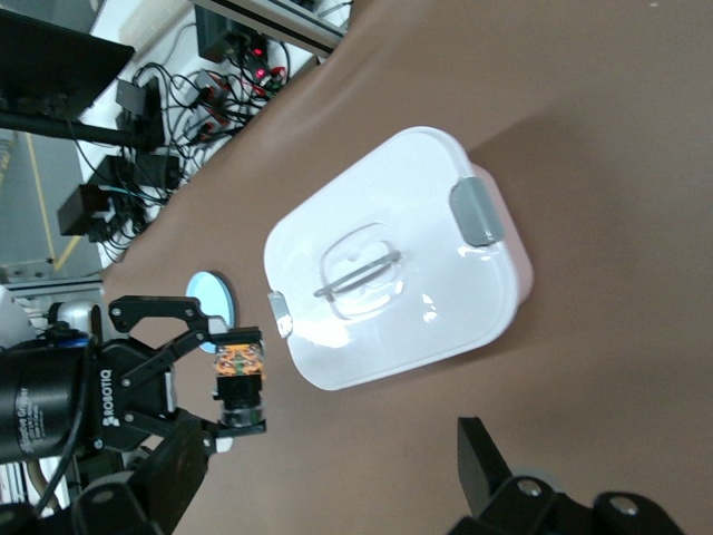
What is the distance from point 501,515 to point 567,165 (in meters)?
0.486

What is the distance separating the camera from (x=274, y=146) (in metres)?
0.817

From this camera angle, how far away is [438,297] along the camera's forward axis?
1.436ft

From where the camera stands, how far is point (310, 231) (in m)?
0.550

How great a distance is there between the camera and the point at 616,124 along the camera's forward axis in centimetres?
46.1

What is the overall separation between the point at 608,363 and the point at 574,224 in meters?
0.162

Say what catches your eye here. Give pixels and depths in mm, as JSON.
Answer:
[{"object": "box lid", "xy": [390, 256], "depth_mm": 470}]

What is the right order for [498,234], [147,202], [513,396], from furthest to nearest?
[147,202] → [513,396] → [498,234]

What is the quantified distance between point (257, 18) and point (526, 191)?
0.417 m

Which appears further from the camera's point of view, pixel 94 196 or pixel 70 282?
pixel 70 282

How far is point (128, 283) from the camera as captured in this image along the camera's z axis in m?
1.292

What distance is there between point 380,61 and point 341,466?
0.677m

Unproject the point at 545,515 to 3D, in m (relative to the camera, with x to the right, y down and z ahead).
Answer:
(0.041, 0.054, 0.094)

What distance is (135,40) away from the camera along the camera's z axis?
3.659 ft

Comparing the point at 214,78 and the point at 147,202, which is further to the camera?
the point at 147,202

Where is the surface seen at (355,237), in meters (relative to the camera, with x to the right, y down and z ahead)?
(-0.004, -0.036, 0.504)

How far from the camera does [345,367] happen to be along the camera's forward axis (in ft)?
1.729

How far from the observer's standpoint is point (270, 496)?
905mm
